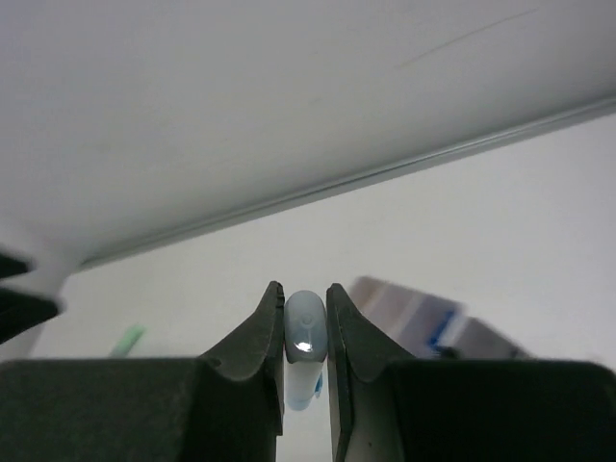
1. Tell which is farther away: the surface at [580, 295] or the surface at [289, 279].
A) the surface at [289, 279] B) the surface at [580, 295]
A)
2. which is nearer, the surface at [49, 256] or the surface at [196, 96]
A) the surface at [49, 256] B) the surface at [196, 96]
B)
3. What's the camera depth reading for the surface at [586, 170]?
A) 47 centimeters B) 22 centimeters C) 100 centimeters
A)
4. At what distance from the camera does the surface at [90, 32] appear?
A) 118 centimeters B) 35 centimeters C) 52 centimeters D) 78 centimeters
C)
5. How far does the surface at [289, 279] sit from the surface at [580, 295]?
A) 37 centimeters B) 62 centimeters
A)
6. What's the camera's distance to the surface at [345, 353]?
A) 5 centimeters B) 8 centimeters
B)
7. What is the Euclidean distance between the surface at [49, 256] and the surface at [196, 96]?
A) 147 centimeters B) 95 centimeters C) 40 centimeters D) 61 centimeters
D)
